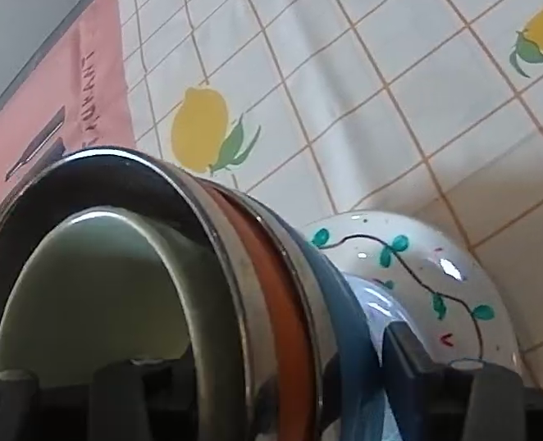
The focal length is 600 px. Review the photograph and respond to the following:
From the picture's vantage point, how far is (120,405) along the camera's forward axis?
0.273ft

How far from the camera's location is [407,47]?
0.28 meters

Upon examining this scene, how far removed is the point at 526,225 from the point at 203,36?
0.828 feet

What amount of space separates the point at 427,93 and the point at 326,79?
60 mm

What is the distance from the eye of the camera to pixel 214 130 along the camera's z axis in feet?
1.15

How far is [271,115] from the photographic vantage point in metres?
0.32

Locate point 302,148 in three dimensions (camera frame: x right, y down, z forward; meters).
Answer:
(0.015, -0.035, 0.302)

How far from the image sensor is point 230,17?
0.38 m

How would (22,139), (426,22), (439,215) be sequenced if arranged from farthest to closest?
1. (22,139)
2. (426,22)
3. (439,215)

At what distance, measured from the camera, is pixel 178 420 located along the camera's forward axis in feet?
0.32

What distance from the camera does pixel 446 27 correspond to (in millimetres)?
265

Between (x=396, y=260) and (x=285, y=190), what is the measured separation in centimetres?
8.7

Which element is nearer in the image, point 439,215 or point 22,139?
point 439,215

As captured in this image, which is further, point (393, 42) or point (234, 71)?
point (234, 71)

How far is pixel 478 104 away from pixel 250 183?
12.5cm

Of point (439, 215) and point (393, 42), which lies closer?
point (439, 215)

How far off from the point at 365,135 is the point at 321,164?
0.03 meters

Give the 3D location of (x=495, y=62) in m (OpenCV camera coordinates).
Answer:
(0.095, -0.067, 0.243)

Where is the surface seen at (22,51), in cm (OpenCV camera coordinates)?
(-71.4, -47.2, 160.8)

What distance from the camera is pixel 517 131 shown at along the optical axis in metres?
0.23

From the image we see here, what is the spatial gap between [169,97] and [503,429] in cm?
34.7

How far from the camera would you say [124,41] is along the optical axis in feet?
1.49

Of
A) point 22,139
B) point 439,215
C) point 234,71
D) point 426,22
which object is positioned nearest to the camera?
point 439,215
